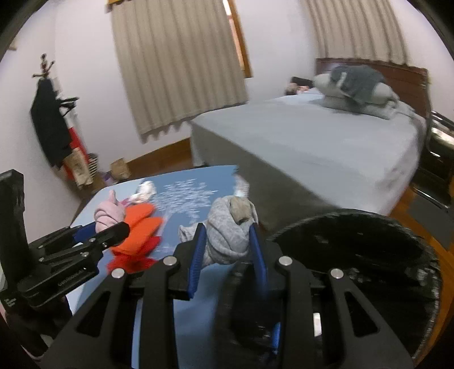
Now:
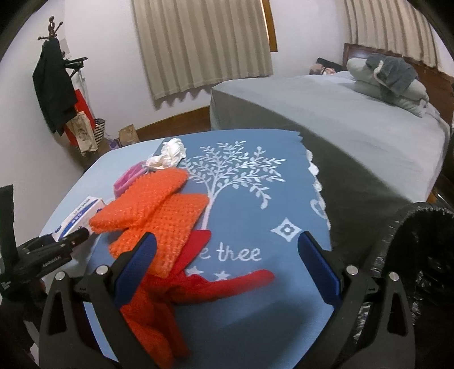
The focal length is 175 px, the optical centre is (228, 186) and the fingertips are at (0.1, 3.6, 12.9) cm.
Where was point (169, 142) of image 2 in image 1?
[143, 184]
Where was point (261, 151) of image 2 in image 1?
[203, 186]
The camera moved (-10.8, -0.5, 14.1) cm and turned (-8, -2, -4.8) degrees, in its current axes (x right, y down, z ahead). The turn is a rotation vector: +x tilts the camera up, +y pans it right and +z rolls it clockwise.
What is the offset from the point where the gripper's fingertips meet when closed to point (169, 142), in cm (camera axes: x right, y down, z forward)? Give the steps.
In image 1: (143, 184)
Lens distortion: too large to triangulate
Depth by eye ≈ 31.0 cm
Right of the camera ≈ -11.2 cm
Down from the camera ≈ -8.4 cm
From the fingertips = (right, down, depth) − fingertips = (-11.2, -8.4, 31.0) − (0.1, 3.6, 12.9) = (-11.3, -12.0, 18.1) cm
Between the fingers? no
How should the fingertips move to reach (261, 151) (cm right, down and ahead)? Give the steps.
In image 1: (203, 186)
Lens distortion: small
Without the rotation = (203, 186) rotated by (8, 2, 4.8) degrees = (210, 160)
Shift in x = 210 − 261 = -51 px
Pixels from centre = 210 − 228 = -18 px
Depth = (focal length × move right − pixels from centre × move ahead) / shift = (175 × (-10.8) − (-18) × 14.1) / (-51) = (-1890 − (-253.8)) / (-51) = -1636.2 / (-51) = 32.1 cm
Right of the camera ≈ 6.3 cm
Down from the camera ≈ -6.6 cm
From the fingertips = (right, down, depth) − fingertips = (6.3, -6.6, 32.1) − (0.1, 3.6, 12.9) = (6.2, -10.2, 19.2) cm
Between the fingers? no
